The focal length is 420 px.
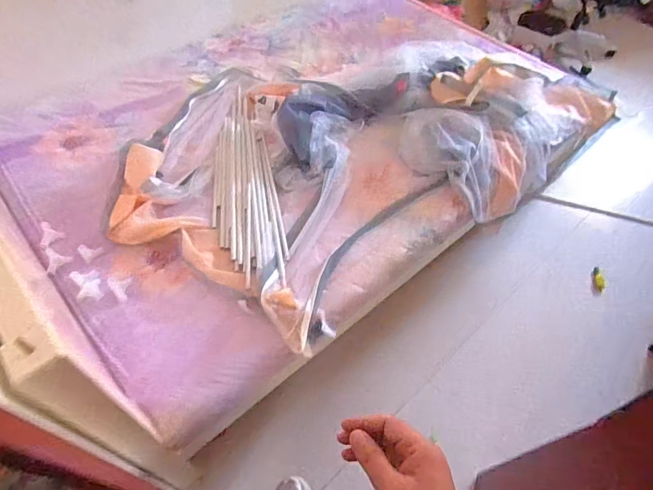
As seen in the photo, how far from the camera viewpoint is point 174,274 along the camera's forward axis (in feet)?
3.530

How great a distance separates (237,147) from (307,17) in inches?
39.47

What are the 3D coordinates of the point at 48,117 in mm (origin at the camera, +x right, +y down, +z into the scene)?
(-986, -451, 1455)

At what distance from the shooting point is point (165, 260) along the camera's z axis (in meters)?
1.091

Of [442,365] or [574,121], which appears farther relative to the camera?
[574,121]

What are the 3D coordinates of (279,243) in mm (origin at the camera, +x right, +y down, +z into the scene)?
(-131, -4, 1158)

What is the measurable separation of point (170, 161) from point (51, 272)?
474 millimetres

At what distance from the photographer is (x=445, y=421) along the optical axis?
144.2cm

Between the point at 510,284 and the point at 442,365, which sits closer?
the point at 442,365

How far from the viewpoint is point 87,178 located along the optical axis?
4.082 feet

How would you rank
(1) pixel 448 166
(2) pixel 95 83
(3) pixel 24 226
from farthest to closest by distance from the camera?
(2) pixel 95 83, (1) pixel 448 166, (3) pixel 24 226

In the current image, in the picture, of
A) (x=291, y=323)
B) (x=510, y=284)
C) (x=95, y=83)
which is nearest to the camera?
(x=291, y=323)

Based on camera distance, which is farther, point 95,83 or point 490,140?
point 95,83

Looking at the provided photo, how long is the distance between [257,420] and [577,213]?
181.2 centimetres

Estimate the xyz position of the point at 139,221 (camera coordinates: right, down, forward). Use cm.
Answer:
(-50.8, -6.4, 112.3)

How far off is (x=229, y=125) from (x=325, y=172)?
40.7 cm

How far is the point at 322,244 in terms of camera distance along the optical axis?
1167 millimetres

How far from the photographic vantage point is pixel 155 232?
1.117 m

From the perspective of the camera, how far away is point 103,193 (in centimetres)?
119.4

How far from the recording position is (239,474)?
1.302 m

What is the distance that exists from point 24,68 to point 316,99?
0.995m

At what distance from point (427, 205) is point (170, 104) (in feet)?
3.188

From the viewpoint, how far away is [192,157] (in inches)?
52.78
